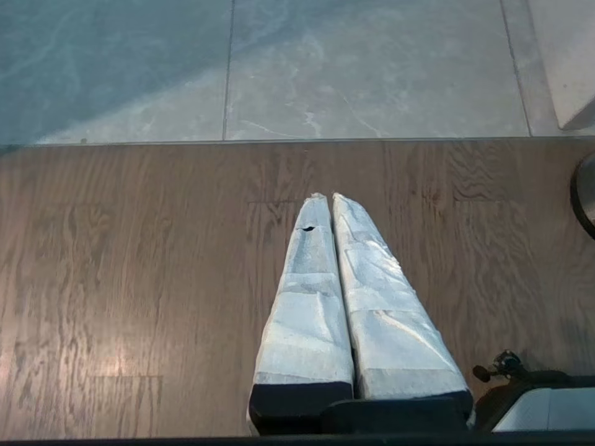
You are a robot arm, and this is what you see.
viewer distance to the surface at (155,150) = 81 cm
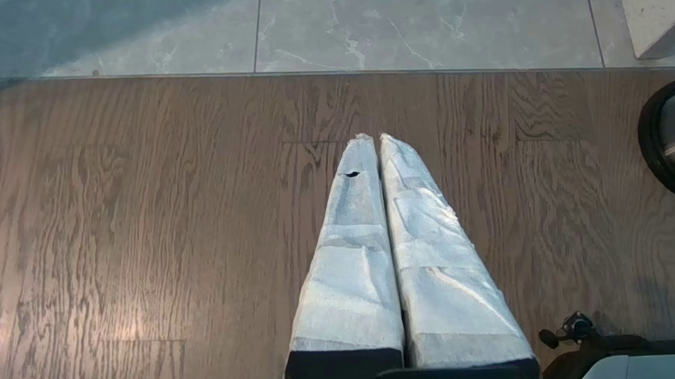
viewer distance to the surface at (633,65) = 80 cm
